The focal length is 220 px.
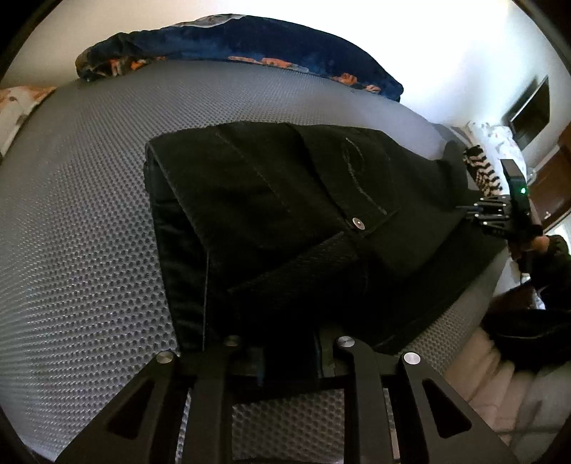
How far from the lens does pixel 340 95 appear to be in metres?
0.387

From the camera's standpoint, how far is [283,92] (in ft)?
1.032

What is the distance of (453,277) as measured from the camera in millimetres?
223

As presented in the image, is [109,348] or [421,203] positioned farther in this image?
[421,203]

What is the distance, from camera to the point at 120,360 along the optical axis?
0.102 metres

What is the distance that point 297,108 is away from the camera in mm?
299

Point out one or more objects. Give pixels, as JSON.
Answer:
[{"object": "single metal rivet", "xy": [357, 223]}]

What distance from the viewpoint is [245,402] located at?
117mm

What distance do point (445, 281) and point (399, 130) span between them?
1.214 feet

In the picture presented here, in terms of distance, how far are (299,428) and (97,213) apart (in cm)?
23.2

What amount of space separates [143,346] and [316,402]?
0.419ft

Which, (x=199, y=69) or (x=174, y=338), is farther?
(x=199, y=69)

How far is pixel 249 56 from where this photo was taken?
0.326 metres

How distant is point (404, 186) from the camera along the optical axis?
24.4 centimetres

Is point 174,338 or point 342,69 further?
point 342,69

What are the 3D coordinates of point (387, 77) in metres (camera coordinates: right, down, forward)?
(0.303, -0.489, 0.457)

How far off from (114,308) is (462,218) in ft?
1.465

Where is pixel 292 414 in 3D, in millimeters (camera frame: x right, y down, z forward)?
(6, 120, 121)
